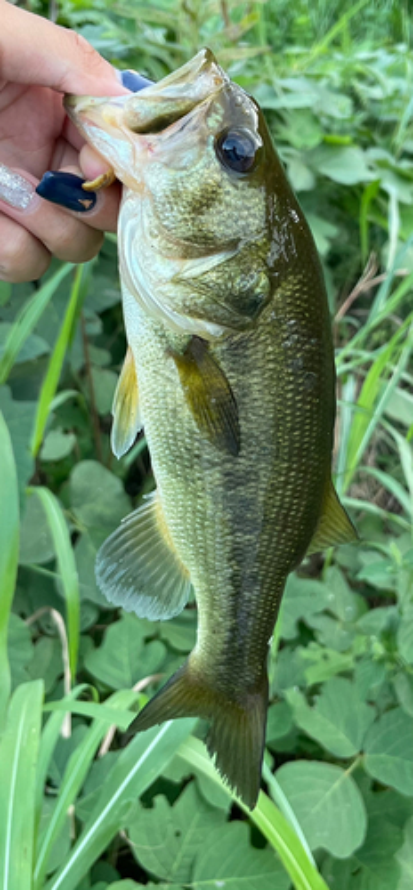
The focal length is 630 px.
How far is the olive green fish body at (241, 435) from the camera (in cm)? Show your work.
Edges: (233, 255), (249, 687)
Physical size ≈ 14.2 cm
Size in the image = √((249 - 233)² + (687 - 255)²) = 432 px
Distance from the camera = focal length × physical size / size in the image = 630 × 14.2 / 432 = 20.7 cm
